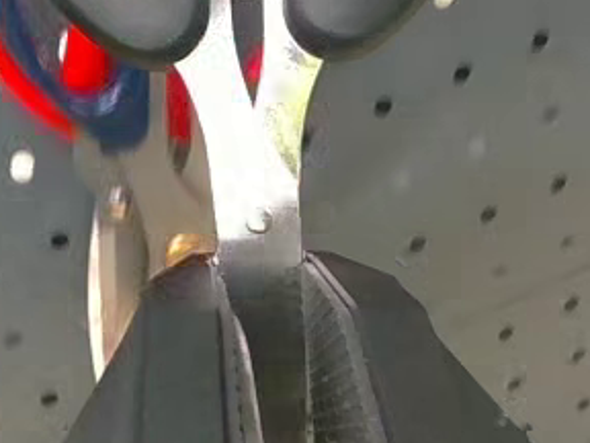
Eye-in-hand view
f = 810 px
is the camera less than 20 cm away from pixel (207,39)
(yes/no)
Yes
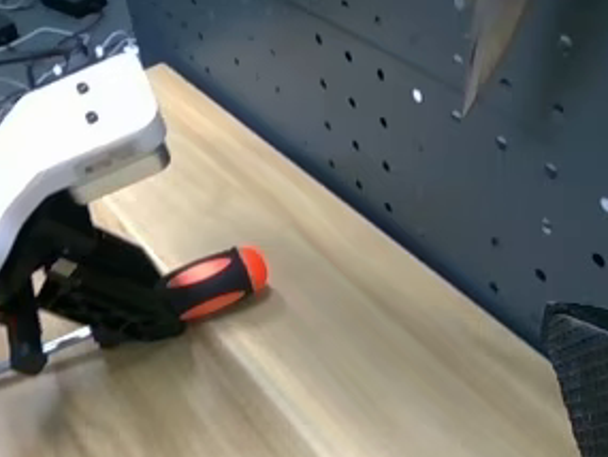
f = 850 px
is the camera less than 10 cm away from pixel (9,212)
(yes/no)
No
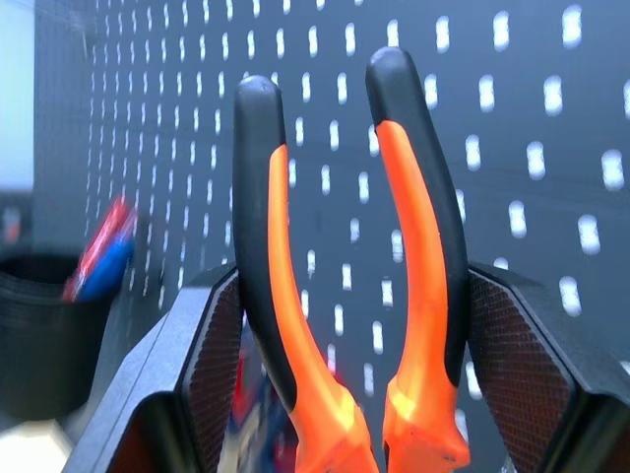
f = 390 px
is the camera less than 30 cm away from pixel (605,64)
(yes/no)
Yes
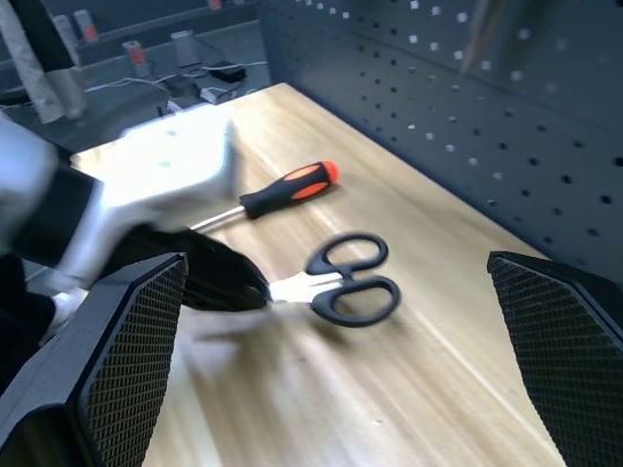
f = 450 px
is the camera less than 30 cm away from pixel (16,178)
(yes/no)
Yes
